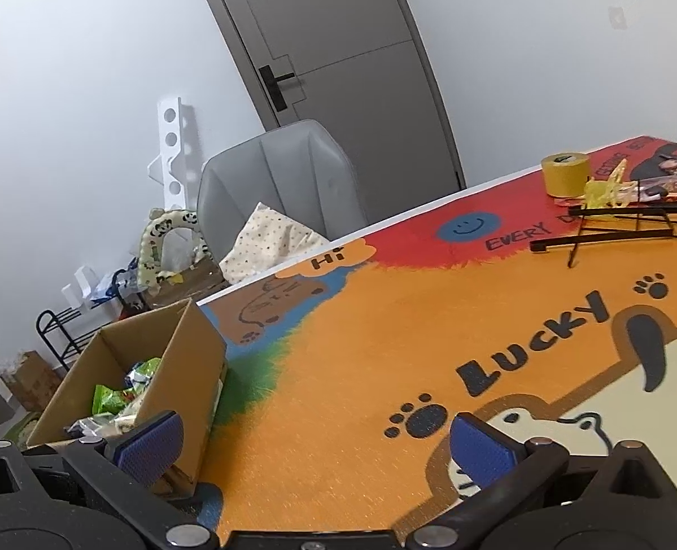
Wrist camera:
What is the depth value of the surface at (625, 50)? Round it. Estimated at 0.69 metres.
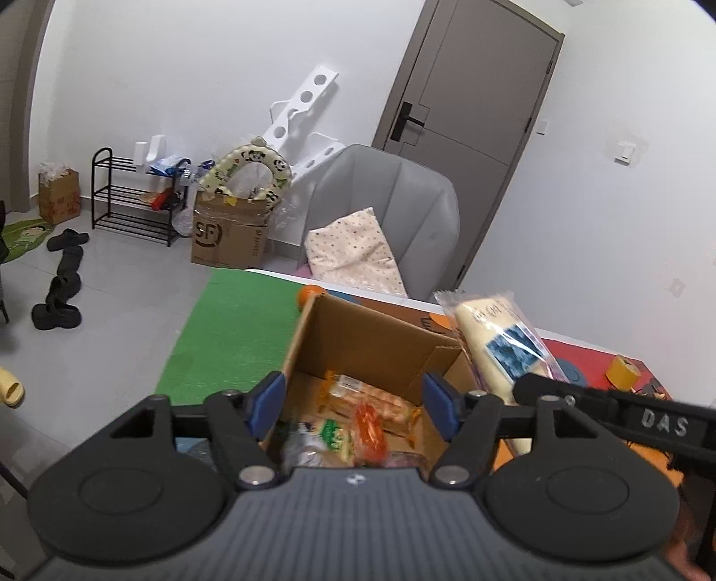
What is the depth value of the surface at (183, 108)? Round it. Estimated at 1.48 metres.
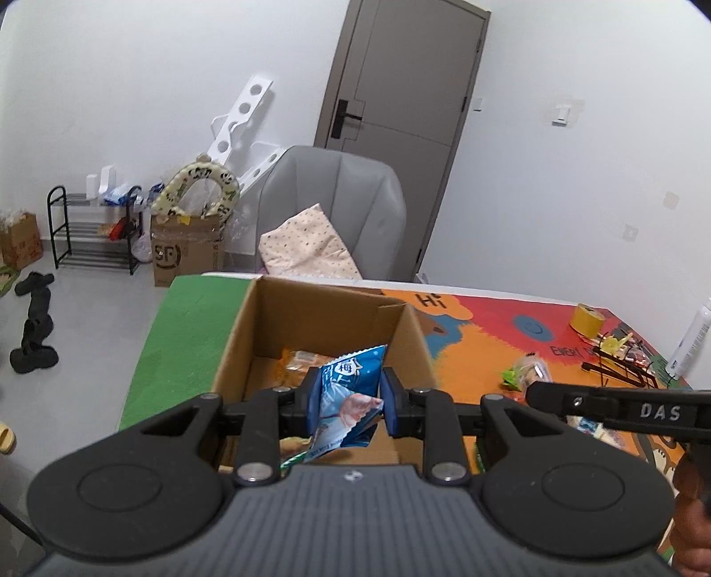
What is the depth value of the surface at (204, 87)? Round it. Estimated at 1.40 metres.
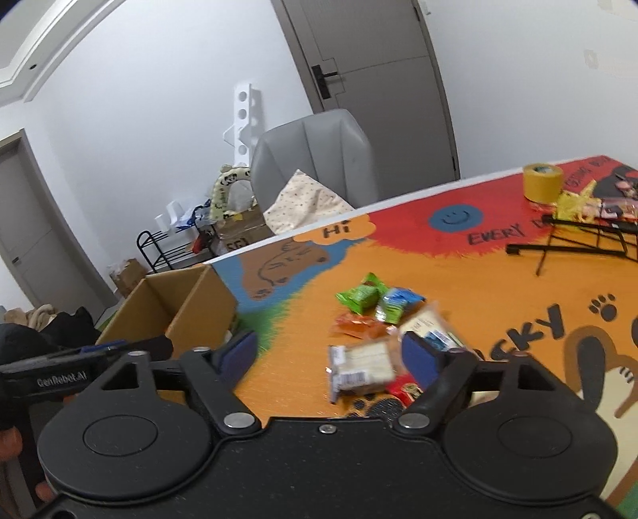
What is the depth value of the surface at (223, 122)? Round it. Estimated at 1.75 metres.
